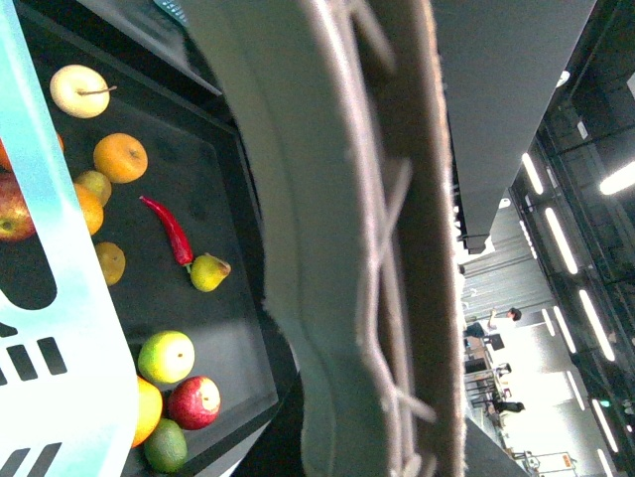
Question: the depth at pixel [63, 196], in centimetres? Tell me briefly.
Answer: The distance between the lens and pixel [63, 196] is 17.9 cm.

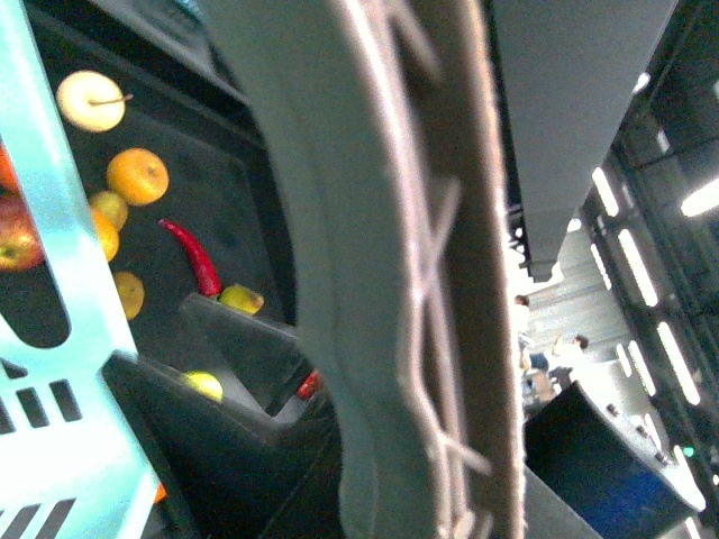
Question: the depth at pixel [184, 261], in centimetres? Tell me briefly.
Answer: The distance between the lens and pixel [184, 261] is 71.2 cm.

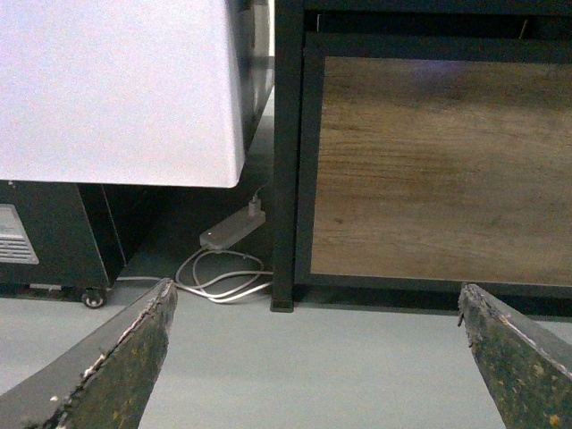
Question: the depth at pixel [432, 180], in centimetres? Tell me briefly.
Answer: The distance between the lens and pixel [432, 180] is 58.0 cm.

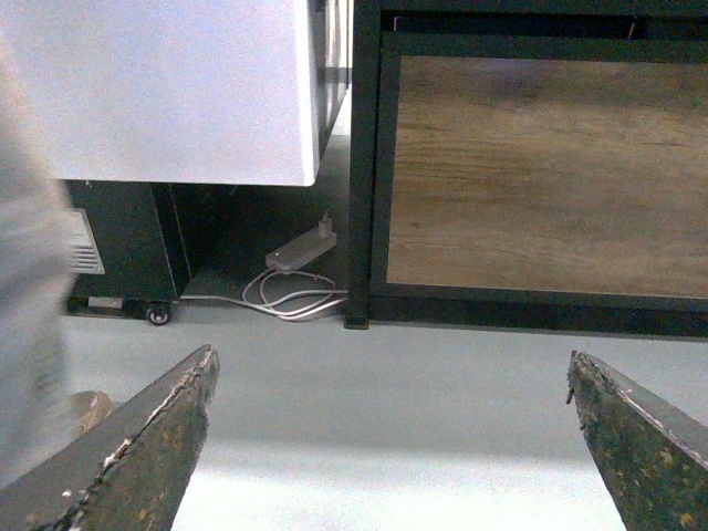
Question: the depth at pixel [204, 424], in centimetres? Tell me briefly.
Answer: The distance between the lens and pixel [204, 424] is 9.3 cm.

